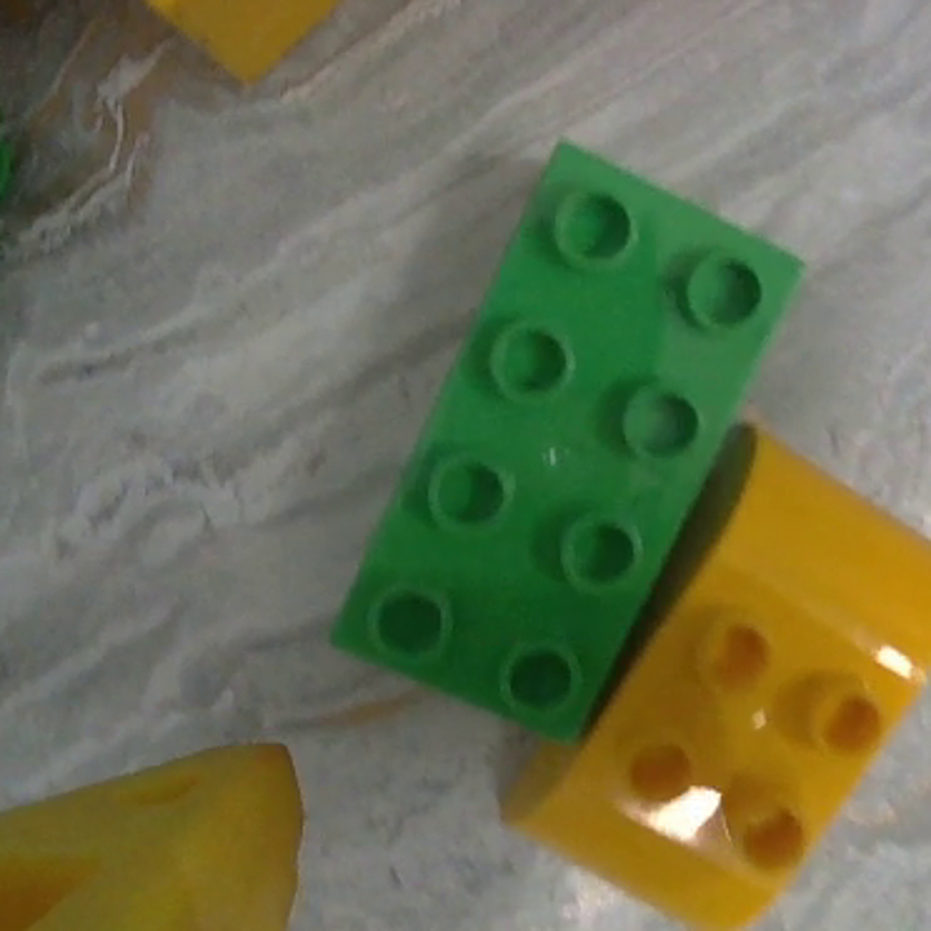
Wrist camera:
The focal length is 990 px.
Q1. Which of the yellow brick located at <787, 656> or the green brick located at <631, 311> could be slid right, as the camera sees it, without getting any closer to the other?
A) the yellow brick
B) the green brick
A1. A)

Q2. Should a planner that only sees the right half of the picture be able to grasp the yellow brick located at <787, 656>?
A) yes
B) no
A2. A)

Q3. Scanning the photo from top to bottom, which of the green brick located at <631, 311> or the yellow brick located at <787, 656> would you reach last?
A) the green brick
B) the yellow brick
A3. B)

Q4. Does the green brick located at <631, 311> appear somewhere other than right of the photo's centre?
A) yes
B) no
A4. B)

